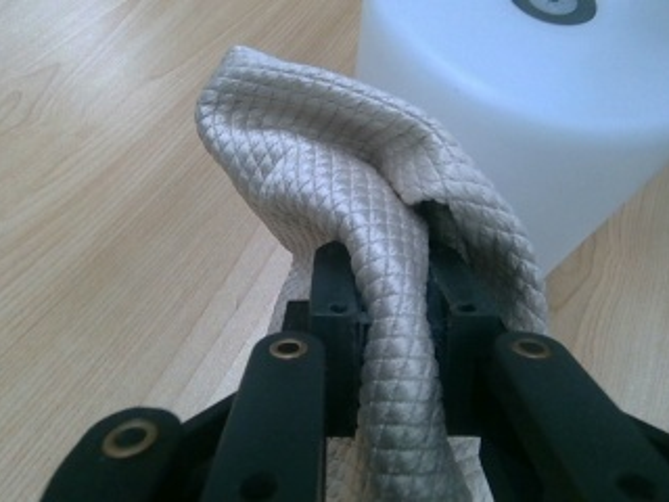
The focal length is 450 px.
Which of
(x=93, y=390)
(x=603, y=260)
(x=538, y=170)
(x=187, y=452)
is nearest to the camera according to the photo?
(x=187, y=452)

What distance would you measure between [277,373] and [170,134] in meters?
0.191

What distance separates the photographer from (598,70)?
87 millimetres

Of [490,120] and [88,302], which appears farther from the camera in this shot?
[88,302]

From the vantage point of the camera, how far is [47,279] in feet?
0.609

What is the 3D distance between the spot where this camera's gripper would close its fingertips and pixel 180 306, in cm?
10.4

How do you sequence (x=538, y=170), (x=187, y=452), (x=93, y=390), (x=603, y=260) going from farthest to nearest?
(x=603, y=260) → (x=93, y=390) → (x=538, y=170) → (x=187, y=452)

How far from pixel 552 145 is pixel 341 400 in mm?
62

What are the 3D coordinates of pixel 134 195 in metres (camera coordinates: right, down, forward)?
(-0.091, -0.025, 0.207)

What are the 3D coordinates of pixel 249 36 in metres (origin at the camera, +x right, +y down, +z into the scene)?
(-0.049, -0.123, 0.259)

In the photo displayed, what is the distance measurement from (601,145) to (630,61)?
0.066 feet

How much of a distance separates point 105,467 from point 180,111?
0.209m

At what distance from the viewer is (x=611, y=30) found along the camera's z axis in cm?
9.3

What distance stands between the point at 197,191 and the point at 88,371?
0.289 feet

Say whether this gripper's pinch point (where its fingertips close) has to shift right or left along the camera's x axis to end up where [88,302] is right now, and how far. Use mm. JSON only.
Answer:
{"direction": "left", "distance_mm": 110}

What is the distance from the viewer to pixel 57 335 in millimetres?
176

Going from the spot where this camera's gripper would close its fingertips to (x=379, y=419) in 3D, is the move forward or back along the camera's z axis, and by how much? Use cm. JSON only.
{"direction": "back", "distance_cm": 3.8}

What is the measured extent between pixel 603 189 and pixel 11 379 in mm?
202

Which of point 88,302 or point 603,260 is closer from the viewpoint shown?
point 88,302

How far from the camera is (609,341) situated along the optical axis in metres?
0.188

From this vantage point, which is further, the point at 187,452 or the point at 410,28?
the point at 410,28

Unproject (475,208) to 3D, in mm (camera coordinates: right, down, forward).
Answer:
(26, -8, 82)

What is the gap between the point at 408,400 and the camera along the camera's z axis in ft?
0.245

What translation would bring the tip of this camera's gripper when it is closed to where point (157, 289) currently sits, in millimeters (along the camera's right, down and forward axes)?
(-84, 10, 75)

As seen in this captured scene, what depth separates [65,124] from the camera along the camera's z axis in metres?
0.223

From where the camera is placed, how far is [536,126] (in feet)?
0.278

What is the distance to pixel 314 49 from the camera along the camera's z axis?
0.258 metres
